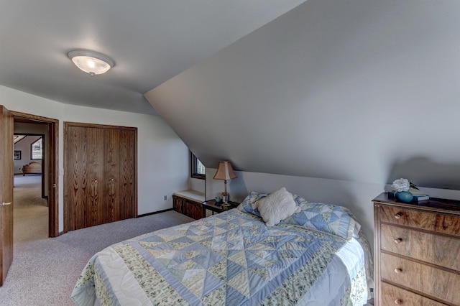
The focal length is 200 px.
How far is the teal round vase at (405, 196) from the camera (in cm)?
162.1
